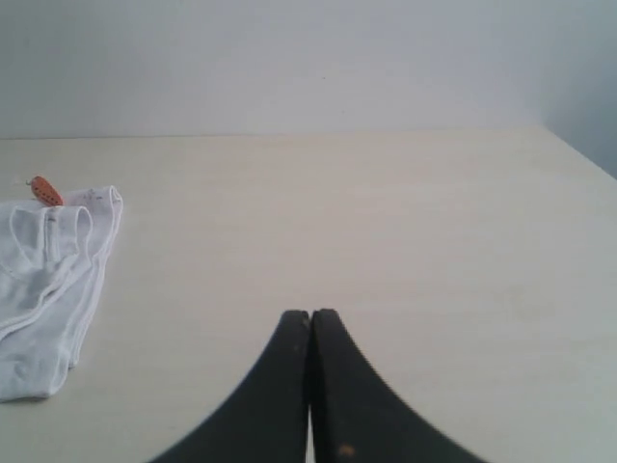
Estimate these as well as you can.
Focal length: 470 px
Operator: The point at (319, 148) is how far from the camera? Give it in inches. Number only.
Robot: 24.8
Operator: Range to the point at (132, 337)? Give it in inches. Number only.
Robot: 13.8
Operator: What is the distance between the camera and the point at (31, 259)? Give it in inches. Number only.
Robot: 16.0
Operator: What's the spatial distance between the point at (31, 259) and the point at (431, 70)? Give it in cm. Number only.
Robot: 50.9
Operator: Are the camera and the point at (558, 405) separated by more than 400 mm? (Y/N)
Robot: N.
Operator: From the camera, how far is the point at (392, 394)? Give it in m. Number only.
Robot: 0.080
